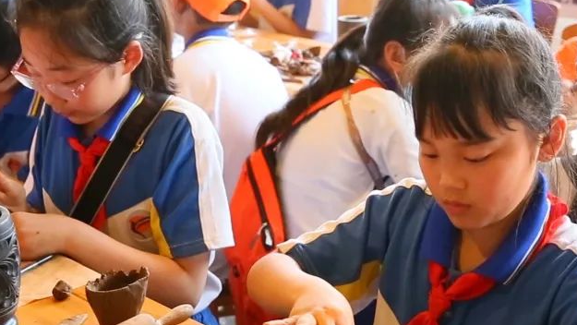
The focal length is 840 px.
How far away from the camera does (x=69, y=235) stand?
4.84 feet

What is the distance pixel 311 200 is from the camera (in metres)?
2.16

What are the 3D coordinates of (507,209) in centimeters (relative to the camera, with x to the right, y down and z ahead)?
(31, 7, 120)

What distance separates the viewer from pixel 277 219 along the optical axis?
215 cm

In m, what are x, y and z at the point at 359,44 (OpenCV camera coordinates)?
(0.19, -0.31, 2.23)

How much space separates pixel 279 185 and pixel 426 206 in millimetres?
873

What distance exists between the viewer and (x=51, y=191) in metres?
1.76

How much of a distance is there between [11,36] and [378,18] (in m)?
0.93

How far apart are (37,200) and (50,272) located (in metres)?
0.44

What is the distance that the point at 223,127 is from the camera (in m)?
2.55

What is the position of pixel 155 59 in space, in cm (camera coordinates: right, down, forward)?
(-26, -20, 168)

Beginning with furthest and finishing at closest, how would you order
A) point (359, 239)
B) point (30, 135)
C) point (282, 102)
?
point (282, 102)
point (30, 135)
point (359, 239)

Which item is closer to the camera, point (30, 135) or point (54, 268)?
point (54, 268)

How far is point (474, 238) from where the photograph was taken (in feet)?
4.31

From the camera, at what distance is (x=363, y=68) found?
2161 mm

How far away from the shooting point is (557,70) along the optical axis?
1278 millimetres

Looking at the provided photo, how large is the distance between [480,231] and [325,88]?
3.10 ft

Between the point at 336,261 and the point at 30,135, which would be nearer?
the point at 336,261

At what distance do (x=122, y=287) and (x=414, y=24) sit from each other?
1.19m

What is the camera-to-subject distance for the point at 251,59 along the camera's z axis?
2.64 m

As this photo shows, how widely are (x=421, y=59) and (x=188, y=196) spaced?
1.85 feet

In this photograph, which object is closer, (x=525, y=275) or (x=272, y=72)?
(x=525, y=275)

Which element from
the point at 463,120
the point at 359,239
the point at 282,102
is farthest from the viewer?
the point at 282,102
